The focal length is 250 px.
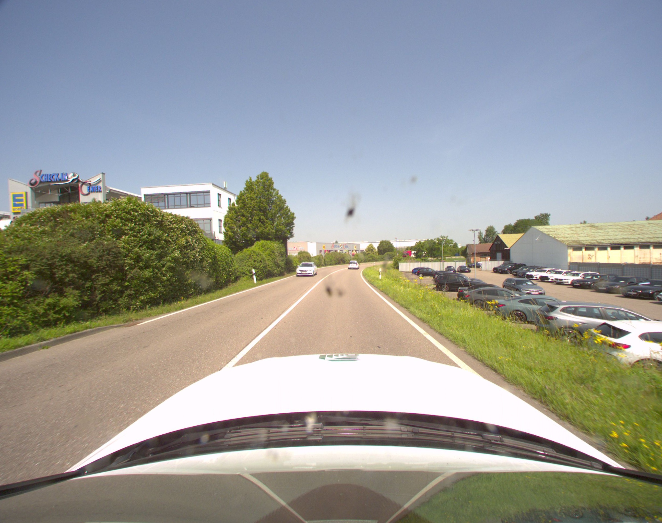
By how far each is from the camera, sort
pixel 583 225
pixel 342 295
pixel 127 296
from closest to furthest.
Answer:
pixel 127 296
pixel 342 295
pixel 583 225

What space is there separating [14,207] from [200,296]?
5126 centimetres

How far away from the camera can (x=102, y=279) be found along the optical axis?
6.55 metres

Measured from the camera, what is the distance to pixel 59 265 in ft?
18.7

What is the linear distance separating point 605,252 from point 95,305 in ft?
167

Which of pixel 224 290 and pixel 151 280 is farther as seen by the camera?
pixel 224 290

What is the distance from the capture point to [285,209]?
25.7 metres

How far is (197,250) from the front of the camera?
34.6ft

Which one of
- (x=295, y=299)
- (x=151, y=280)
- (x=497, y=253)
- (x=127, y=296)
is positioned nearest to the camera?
(x=127, y=296)

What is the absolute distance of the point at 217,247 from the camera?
1367 cm

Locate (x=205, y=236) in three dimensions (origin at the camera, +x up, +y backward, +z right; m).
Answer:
(1.16, -12.52, -6.57)

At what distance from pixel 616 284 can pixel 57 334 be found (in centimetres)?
3519

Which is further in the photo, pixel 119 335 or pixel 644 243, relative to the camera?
pixel 644 243

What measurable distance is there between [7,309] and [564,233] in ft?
179

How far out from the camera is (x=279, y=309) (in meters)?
8.11

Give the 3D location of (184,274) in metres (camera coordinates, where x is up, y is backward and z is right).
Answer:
(-0.56, -9.88, -6.02)

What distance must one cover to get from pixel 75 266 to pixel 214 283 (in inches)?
276

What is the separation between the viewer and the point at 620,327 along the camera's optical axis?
23.0 feet

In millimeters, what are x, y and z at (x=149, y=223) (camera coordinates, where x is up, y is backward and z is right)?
(1165, -8045, -6050)

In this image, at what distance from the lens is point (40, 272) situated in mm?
5372

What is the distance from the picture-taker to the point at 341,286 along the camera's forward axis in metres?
15.7

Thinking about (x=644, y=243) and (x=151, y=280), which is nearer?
(x=151, y=280)

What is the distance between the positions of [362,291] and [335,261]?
53136 mm
